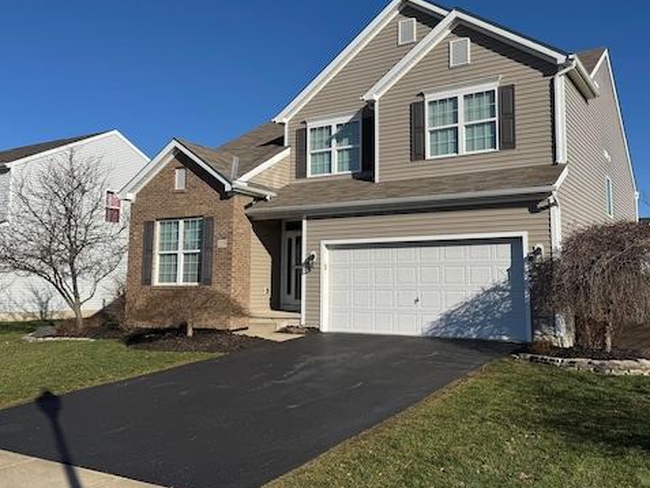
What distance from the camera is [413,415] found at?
7.62 m

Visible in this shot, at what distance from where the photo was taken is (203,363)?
39.0 ft

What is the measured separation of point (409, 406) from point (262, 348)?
5692mm

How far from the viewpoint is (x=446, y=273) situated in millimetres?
13792

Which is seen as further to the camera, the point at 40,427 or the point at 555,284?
the point at 555,284

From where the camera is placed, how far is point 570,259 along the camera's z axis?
11.2 metres

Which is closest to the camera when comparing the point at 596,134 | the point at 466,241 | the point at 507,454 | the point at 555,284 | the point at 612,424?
the point at 507,454

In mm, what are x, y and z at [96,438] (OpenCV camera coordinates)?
(-2702, 2287, 7293)

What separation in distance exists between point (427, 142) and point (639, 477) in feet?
35.7

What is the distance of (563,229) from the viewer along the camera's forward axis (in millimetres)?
12732

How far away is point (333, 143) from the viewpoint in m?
17.5

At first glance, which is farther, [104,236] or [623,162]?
[104,236]

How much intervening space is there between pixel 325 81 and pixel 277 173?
320cm

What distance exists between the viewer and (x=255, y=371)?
35.6ft

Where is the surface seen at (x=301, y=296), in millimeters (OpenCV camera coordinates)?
(-624, 1420, 16409)

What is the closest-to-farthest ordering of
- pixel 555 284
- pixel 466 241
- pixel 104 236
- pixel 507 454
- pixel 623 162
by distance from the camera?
pixel 507 454, pixel 555 284, pixel 466 241, pixel 623 162, pixel 104 236

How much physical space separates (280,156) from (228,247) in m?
3.49

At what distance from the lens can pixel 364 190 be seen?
50.8 ft

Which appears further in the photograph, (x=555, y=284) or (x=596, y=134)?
(x=596, y=134)

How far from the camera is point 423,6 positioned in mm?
16517

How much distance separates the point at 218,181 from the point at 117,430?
984cm

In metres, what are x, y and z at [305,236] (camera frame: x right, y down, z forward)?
(-0.50, -0.21, 15.93)

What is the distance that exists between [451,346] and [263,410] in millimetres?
5531
